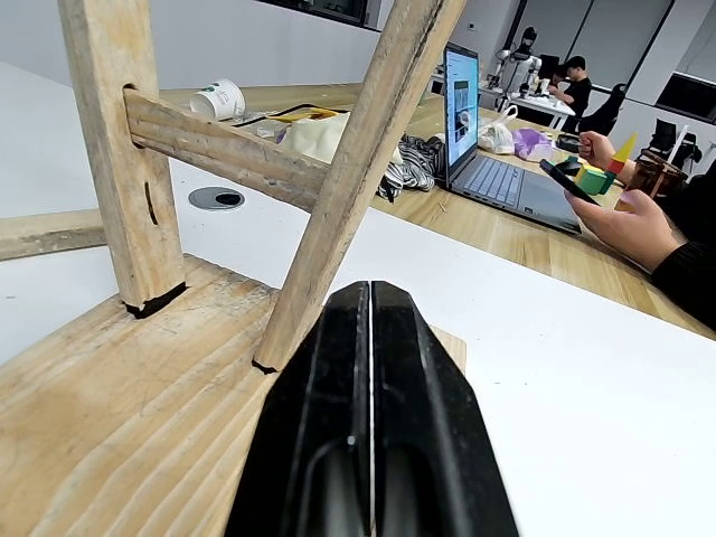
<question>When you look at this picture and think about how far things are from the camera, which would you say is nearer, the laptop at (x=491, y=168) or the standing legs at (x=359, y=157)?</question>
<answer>The standing legs, it seems.</answer>
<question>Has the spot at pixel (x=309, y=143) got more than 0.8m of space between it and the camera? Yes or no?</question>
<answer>no</answer>
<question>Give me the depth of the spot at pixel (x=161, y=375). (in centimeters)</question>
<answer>Around 18.4cm.</answer>
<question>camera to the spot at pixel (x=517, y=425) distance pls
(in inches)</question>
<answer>The depth is 9.5in.</answer>
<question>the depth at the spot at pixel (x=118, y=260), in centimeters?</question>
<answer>I'd estimate 19.6cm.</answer>
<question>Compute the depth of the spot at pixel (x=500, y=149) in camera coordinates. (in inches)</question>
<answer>That's 37.7in.</answer>
